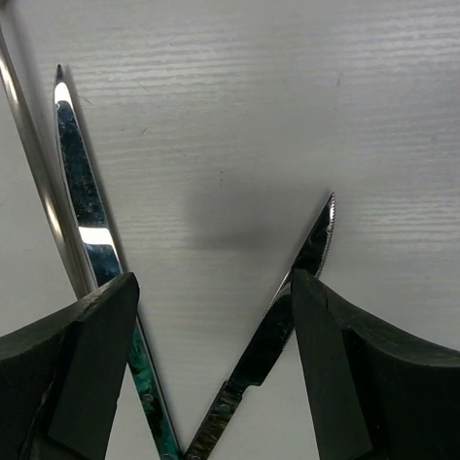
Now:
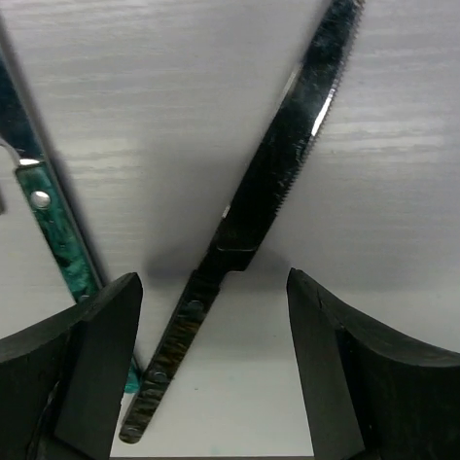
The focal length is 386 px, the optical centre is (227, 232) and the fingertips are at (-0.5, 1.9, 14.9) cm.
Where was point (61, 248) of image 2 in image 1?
[135, 361]
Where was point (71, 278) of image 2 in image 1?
[139, 381]
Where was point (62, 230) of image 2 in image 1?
[137, 350]
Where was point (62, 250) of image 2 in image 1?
[135, 363]
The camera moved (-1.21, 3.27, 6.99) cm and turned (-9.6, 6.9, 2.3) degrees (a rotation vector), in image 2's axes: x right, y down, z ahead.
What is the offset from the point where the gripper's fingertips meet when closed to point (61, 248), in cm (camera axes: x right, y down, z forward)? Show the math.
Match in image 1: (135, 361)
Lens distortion: small
With the camera's turn undone = (135, 361) rotated by (9.6, -6.9, -2.3) degrees = (93, 300)
Shift in y = 300 − 248 = 52 px
Pixels from centre = 300 − 232 = 68 px
Depth = (focal length × move down − pixels from centre × move ahead) ÷ shift = (386 × 3.27 − 68 × 6.99) ÷ 52 = (1262.22 − 475.32) ÷ 52 = 786.9 ÷ 52 = 15.1 cm
Right of the camera = (x − centre x) × depth ÷ focal length = (61 − 227) × 15.1 ÷ 386 = -6.5 cm
Down from the camera = (y − centre y) × depth ÷ focal length = (248 − 232) × 15.1 ÷ 386 = 0.6 cm
Offset = (right, down, depth) − fingertips = (-6.5, 0.6, 15.1) − (-0.5, 1.9, 14.9) = (-6.0, -1.3, 0.2) cm
Between the fingers? no
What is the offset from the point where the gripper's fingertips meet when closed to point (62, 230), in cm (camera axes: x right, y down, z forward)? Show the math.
Match in image 1: (137, 350)
Lens distortion: small
With the camera's turn undone = (137, 350) rotated by (9.6, -6.9, -2.3) degrees = (94, 289)
Shift in y = 289 − 230 = 59 px
Pixels from centre = 289 − 232 = 57 px
Depth = (focal length × move down − pixels from centre × move ahead) ÷ shift = (386 × 3.27 − 57 × 6.99) ÷ 59 = (1262.22 − 398.43) ÷ 59 = 863.79 ÷ 59 = 14.6 cm
Right of the camera = (x − centre x) × depth ÷ focal length = (62 − 227) × 14.6 ÷ 386 = -6.2 cm
Down from the camera = (y − centre y) × depth ÷ focal length = (230 − 232) × 14.6 ÷ 386 = -0.1 cm
Offset = (right, down, depth) − fingertips = (-6.2, -0.1, 14.6) − (-0.5, 1.9, 14.9) = (-5.7, -2.0, -0.3) cm
Between the fingers? no
